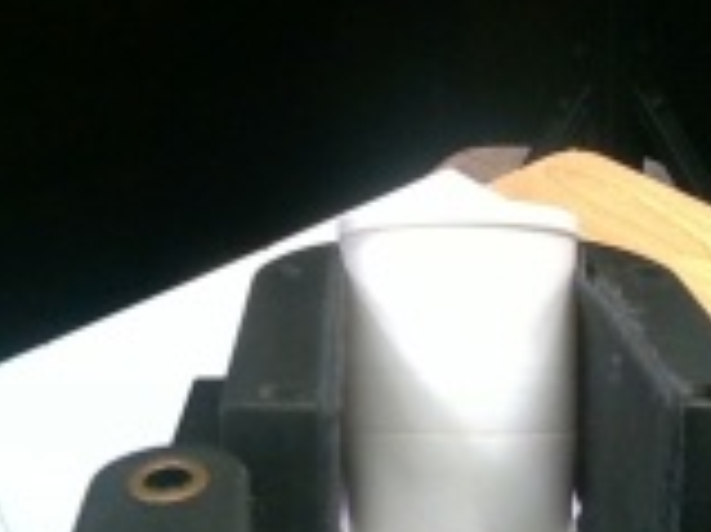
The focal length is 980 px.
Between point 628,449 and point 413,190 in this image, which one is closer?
point 628,449

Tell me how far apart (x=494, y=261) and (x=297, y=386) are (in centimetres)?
2.5

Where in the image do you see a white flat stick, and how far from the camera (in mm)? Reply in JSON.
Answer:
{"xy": [462, 520], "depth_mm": 92}

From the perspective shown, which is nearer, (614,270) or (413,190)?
(614,270)

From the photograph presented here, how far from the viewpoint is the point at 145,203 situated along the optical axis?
122.1 cm

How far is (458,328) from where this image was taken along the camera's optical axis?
0.092 m

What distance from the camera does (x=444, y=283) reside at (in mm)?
92

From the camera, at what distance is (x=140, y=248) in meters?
1.244

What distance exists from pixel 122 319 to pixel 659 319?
0.425 meters

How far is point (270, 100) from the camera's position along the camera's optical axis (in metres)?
1.255

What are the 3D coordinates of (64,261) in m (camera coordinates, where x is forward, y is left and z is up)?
(1.195, 0.356, 0.005)

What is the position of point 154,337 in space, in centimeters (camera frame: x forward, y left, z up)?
(47.1, 9.7, -3.5)

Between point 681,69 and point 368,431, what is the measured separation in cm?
138.0

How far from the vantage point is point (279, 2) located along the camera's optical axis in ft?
3.957

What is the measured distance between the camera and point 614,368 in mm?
86

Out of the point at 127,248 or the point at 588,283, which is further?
the point at 127,248

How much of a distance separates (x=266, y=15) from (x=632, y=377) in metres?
1.173

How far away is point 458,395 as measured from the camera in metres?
0.092
